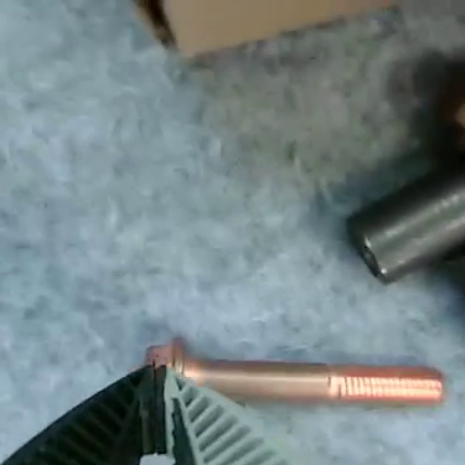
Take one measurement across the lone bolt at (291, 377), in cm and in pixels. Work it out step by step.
Actual size ≈ 7.3 cm
Endpoints: (149, 362), (444, 395)
Size in pixels = √((444 − 149)² + (395 − 362)²) = 297 px
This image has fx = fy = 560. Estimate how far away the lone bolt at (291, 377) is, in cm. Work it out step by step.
Depth = focal length × actual size ÷ size in pixels = 560 × 7.3 ÷ 297 = 13.8 cm
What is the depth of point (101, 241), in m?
0.134
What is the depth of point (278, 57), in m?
0.121
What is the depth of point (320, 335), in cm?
13.9
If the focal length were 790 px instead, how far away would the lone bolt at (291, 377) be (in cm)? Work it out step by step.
Depth = focal length × actual size ÷ size in pixels = 790 × 7.3 ÷ 297 = 19.4 cm
